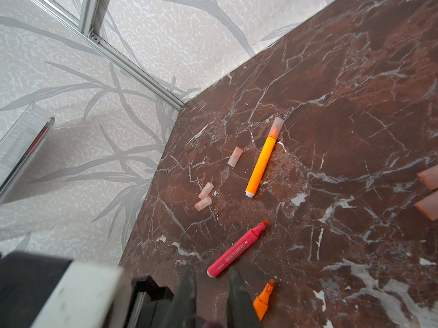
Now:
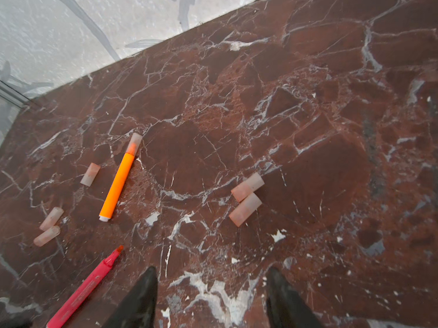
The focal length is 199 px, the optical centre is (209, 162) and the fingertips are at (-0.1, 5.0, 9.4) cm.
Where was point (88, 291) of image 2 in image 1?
[238, 252]
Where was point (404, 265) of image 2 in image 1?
out of view
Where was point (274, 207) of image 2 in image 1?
out of view
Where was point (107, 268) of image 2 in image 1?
[254, 237]
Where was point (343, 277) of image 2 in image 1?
out of view
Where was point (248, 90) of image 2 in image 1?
out of view
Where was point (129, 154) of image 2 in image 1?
[271, 137]
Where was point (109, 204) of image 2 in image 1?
[253, 182]
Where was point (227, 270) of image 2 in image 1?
[413, 271]
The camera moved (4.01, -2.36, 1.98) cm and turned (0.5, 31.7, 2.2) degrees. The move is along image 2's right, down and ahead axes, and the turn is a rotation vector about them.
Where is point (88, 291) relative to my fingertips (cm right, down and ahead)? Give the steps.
Match in image 1: (238, 252)
Lens distortion: small
Corrected for the turn = (238, 252) rotated by (-0.5, -31.7, -2.2) degrees = (127, 262)
Shift in x = 127 - 88 = 39 px
Pixels from centre = 127 - 209 = -82 px
Depth = (focal length × move right - pixels from centre × move ahead) / shift = (199 × 4.01 - (-82) × 1.98) / 39 = (797.99 - (-162.36)) / 39 = 960.35 / 39 = 24.6 cm
Right of the camera ≈ -14.9 cm
Down from the camera ≈ 14.9 cm
From the fingertips = (right, down, depth) - fingertips = (-14.9, 14.9, 24.6) - (-0.1, 5.0, 9.4) = (-14.8, 9.9, 15.2) cm
Between the fingers? no
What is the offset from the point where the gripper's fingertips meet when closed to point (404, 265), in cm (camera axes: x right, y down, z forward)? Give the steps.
Match in image 1: out of view, so can't triangulate
Depth by eye ≈ 15.5 cm
Right of the camera ≈ 15.3 cm
Down from the camera ≈ 7.6 cm
From the fingertips = (right, down, depth) - fingertips = (15.3, 7.6, 15.5) - (-0.1, 5.0, 9.4) = (15.4, 2.6, 6.1) cm
Between the fingers? no
